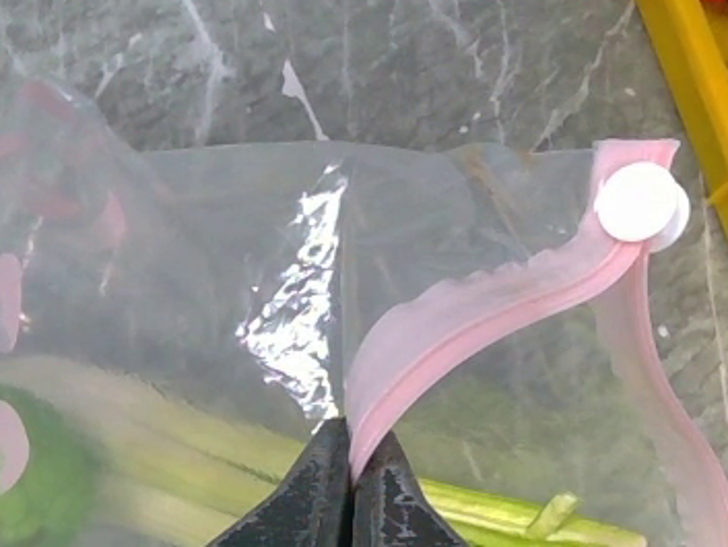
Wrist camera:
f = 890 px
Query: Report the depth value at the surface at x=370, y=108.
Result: About 46.9 cm.
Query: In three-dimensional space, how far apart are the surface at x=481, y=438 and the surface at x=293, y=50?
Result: About 22.3 cm, straight-line.
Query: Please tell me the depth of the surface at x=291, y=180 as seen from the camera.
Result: About 45.1 cm.
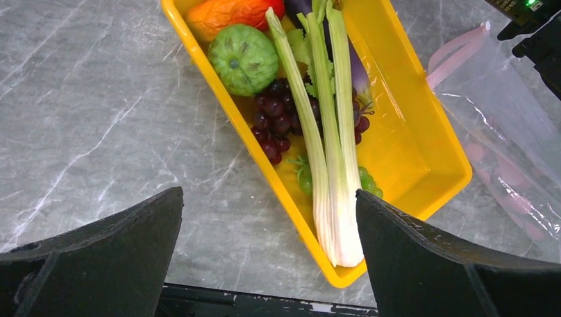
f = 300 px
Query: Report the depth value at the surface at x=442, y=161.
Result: About 42.1 cm.
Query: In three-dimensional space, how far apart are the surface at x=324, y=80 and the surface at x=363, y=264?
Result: About 21.6 cm, straight-line.
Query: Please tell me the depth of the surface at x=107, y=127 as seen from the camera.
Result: About 32.8 cm.
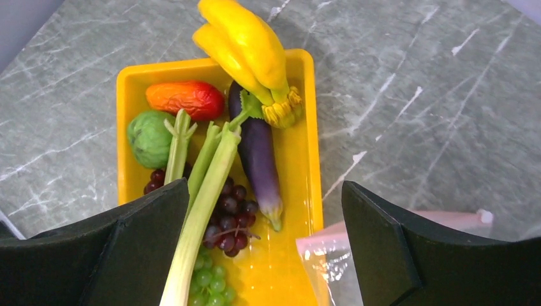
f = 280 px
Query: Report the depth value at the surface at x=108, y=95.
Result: About 41.6 cm.
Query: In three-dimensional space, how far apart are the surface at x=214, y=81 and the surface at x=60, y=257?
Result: About 32.9 cm, straight-line.
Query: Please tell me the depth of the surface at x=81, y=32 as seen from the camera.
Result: About 42.8 cm.
